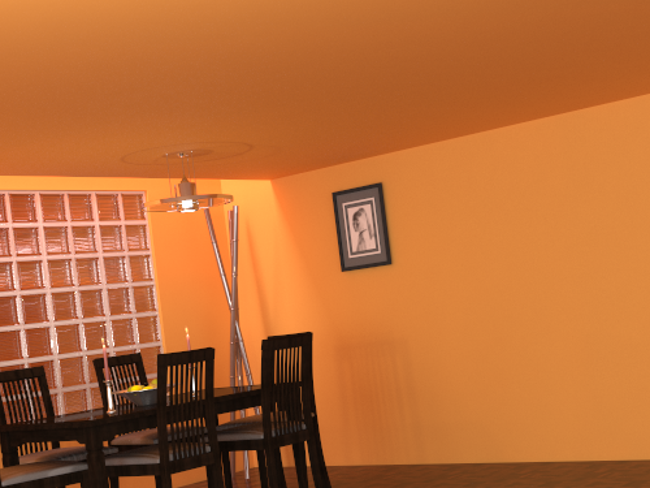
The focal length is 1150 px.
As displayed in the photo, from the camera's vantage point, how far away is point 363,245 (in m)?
6.47

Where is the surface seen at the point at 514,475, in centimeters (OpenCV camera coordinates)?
(90, 111, 544)

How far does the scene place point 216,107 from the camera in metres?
4.49

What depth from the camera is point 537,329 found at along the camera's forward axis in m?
5.75

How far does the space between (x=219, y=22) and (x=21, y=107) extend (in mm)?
1140

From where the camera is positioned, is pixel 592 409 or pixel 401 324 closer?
pixel 592 409

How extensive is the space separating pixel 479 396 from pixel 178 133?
217 cm

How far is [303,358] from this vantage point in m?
5.19

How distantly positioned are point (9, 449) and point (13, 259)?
141 centimetres

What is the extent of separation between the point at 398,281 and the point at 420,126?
111cm

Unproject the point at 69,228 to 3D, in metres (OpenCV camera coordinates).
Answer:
(-1.37, -0.08, 6.37)

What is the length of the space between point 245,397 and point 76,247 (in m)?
1.67

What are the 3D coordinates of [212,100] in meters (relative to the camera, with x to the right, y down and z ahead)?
(-0.41, -0.53, 4.35)

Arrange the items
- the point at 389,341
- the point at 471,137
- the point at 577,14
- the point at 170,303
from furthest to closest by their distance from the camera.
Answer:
the point at 170,303 > the point at 389,341 > the point at 471,137 > the point at 577,14

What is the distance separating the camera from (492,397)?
5.95m

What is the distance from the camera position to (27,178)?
6.21 meters

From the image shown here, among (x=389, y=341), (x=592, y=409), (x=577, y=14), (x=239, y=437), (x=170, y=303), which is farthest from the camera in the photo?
(x=170, y=303)

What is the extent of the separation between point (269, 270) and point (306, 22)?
372 centimetres

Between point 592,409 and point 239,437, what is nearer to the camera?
point 239,437

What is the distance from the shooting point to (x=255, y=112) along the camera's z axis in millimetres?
4689

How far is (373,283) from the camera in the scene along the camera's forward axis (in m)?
6.45

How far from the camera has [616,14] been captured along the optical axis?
144 inches

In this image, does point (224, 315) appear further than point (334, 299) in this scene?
Yes
